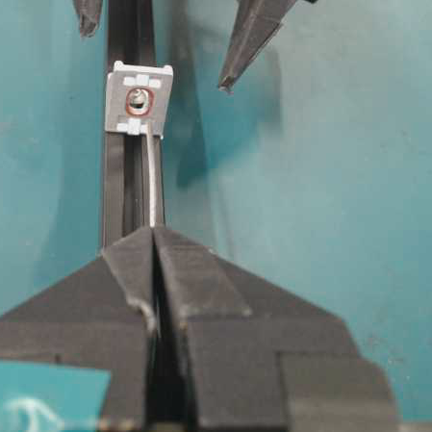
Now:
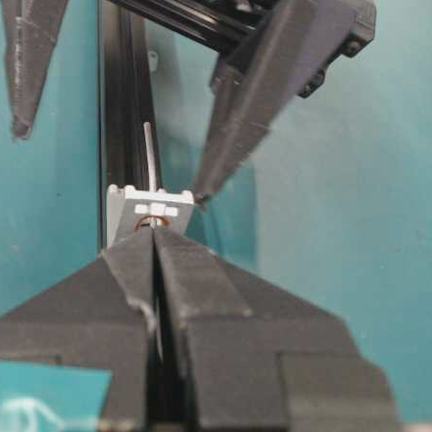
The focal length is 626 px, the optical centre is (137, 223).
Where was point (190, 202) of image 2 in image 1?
[170, 73]
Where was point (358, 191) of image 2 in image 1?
[351, 96]
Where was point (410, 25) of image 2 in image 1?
out of view
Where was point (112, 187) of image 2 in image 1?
[110, 75]
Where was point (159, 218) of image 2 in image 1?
[145, 90]
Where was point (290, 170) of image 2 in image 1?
[287, 78]
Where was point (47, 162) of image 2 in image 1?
[63, 71]
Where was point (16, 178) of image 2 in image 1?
[35, 84]
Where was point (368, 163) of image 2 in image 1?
[363, 71]
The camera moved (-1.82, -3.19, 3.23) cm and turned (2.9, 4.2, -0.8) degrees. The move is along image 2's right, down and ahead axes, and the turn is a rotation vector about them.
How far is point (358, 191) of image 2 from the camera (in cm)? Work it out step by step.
Match in image 1: (351, 96)
Lens distortion: small
Without the rotation = (351, 96) rotated by (-2.9, -4.2, 0.8) degrees = (301, 134)
Parallax in x = 301 - 358 = -57 px
Pixels from centre = 301 - 137 = 164 px
Depth = (focal length · move right - pixels from centre · move ahead) / parallax = (626 · (-1.82) - 164 · 3.23) / (-57) = (-1139.32 - 529.72) / (-57) = -1669.04 / (-57) = 29.3 cm
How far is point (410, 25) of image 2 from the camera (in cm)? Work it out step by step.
Match in image 1: out of view, so can't triangulate
Estimated depth ≈ 42.5 cm
